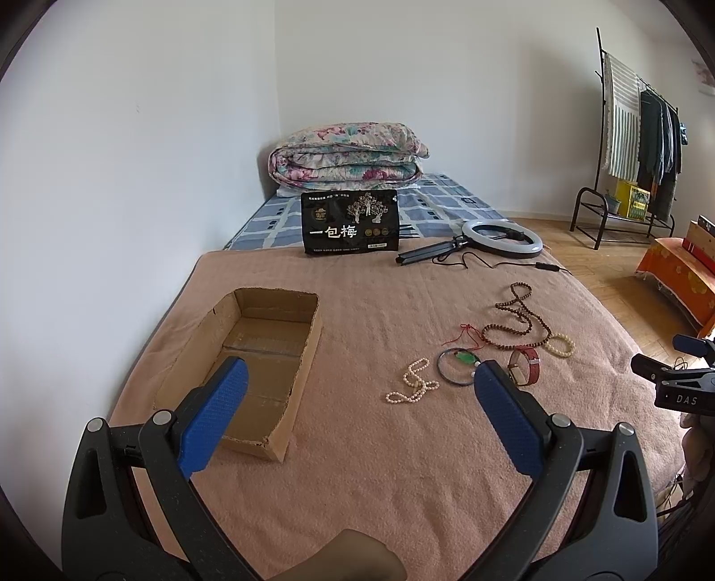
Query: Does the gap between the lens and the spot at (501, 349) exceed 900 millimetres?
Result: No.
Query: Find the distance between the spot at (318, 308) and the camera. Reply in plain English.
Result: Depth: 401 millimetres.
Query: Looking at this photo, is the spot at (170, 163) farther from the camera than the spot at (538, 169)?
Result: No.
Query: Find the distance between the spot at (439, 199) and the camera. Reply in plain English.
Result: Roughly 1137 millimetres from the viewpoint.
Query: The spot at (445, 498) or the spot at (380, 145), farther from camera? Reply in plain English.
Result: The spot at (380, 145), I'd say.
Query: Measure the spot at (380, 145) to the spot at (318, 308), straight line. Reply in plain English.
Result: roughly 980 millimetres
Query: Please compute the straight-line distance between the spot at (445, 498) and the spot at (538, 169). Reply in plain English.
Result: I'd say 2205 millimetres.
